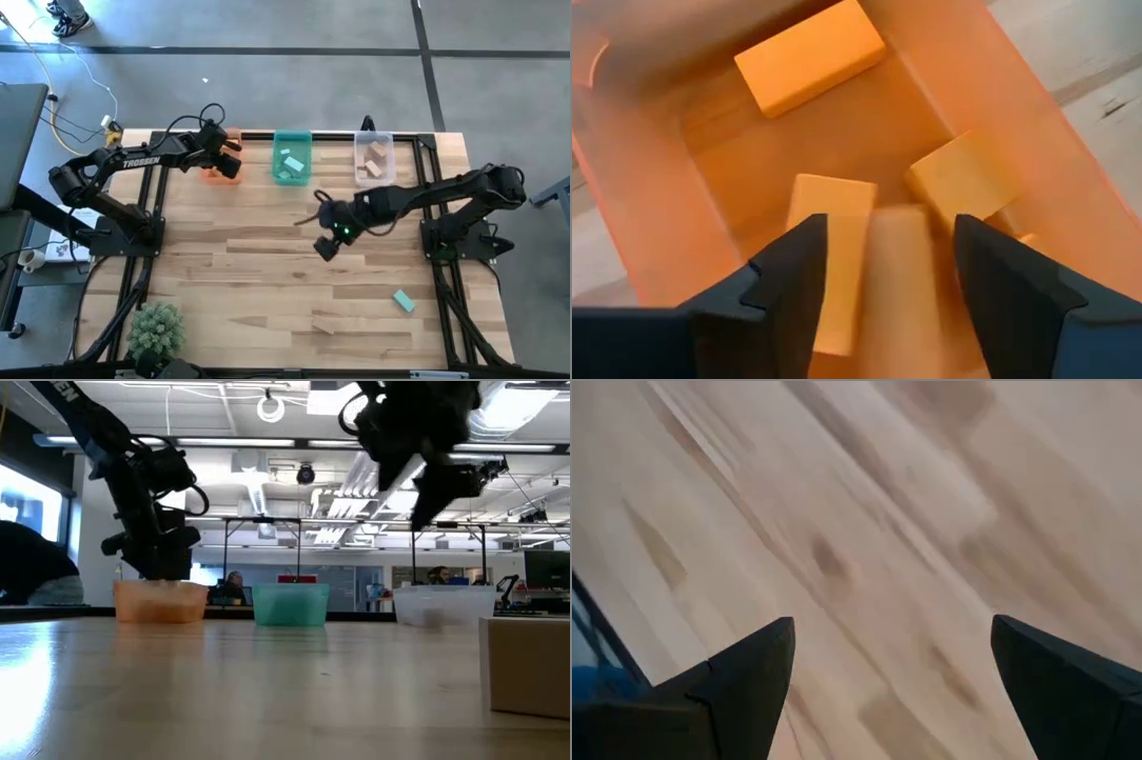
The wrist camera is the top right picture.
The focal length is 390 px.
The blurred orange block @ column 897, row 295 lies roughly 1.2 inches from the fingertips.
